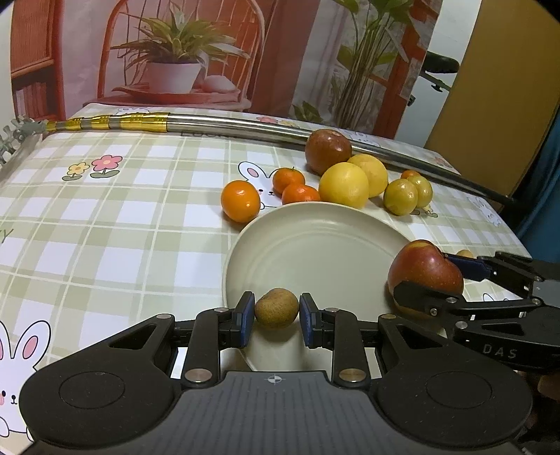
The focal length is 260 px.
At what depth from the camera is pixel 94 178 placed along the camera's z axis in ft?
0.785

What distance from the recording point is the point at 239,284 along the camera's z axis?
17.7cm

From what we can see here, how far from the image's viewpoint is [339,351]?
73 millimetres

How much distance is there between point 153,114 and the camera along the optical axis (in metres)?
0.327

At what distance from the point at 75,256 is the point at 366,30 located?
78.9cm

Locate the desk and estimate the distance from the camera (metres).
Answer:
(123, 224), 0.206 metres

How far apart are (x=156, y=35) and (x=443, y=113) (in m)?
0.788

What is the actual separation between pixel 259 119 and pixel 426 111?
0.957 meters

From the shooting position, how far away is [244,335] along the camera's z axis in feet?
0.333

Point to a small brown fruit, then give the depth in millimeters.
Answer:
[277,307], 140 millimeters

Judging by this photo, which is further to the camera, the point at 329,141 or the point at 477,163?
the point at 477,163

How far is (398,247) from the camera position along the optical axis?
9.45 inches

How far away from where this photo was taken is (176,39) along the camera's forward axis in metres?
0.458

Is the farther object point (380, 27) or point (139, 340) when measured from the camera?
point (380, 27)

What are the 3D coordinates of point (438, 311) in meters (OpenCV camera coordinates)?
(0.103, 0.048, 0.136)

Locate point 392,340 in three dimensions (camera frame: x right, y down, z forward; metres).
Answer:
(0.039, 0.034, 0.075)

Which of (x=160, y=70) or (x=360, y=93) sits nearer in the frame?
(x=160, y=70)

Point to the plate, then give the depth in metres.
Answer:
(315, 242), 0.234 metres

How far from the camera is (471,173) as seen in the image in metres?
0.567
